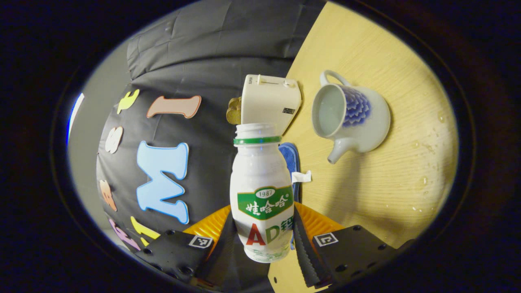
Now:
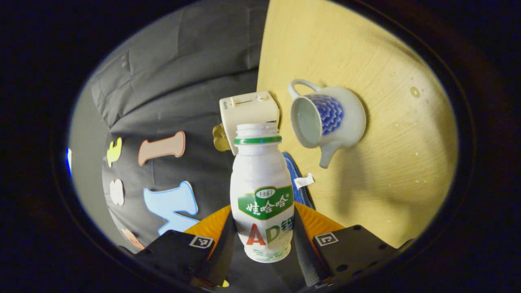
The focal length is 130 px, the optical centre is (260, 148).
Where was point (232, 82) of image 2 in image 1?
[264, 65]
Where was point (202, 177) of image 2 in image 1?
[202, 143]
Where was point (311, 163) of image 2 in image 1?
[315, 161]
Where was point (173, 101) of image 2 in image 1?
[201, 65]
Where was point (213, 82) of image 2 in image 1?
[247, 59]
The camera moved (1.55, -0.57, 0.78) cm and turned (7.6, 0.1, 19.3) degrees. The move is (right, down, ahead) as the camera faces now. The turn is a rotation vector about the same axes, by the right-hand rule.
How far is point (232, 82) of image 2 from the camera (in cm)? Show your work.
Same point in image 1: (264, 65)
Lens distortion: too large to triangulate
Depth by eye ~ 45.7 cm
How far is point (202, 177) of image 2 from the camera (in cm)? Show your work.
Same point in image 1: (202, 143)
Lens distortion: too large to triangulate
Depth by eye ~ 42.4 cm
